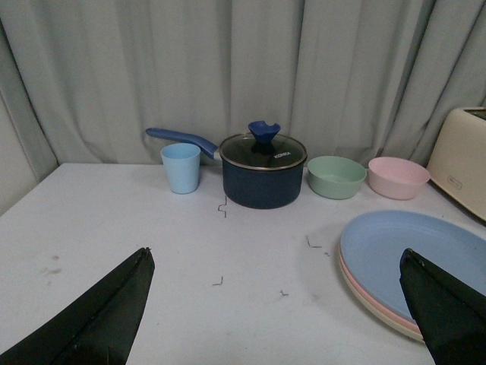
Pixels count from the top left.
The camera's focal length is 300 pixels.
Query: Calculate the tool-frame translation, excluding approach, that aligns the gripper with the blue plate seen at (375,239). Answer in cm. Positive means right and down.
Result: (20.2, 24.1)
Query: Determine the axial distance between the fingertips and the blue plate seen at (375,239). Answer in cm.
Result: 29.5
